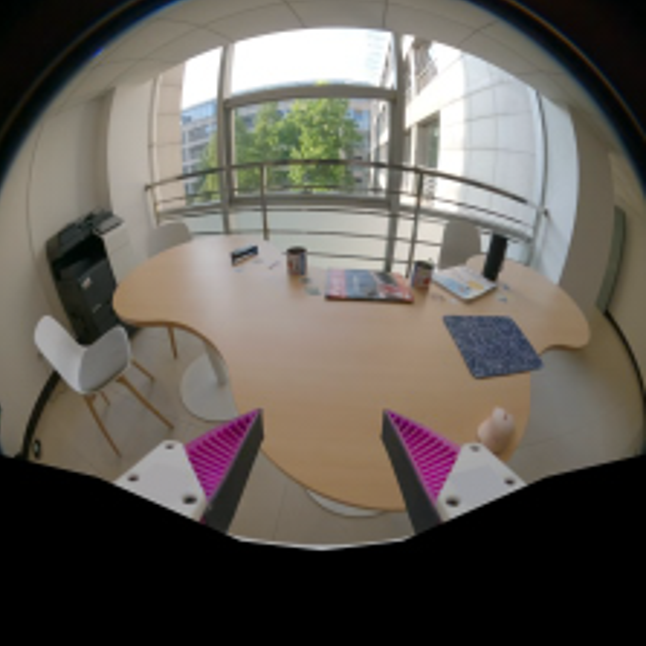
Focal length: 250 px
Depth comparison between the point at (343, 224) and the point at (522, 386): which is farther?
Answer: The point at (343, 224)
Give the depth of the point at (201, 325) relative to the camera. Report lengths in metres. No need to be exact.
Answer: 0.67 m
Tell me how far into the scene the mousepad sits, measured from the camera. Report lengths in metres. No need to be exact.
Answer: 0.59 m
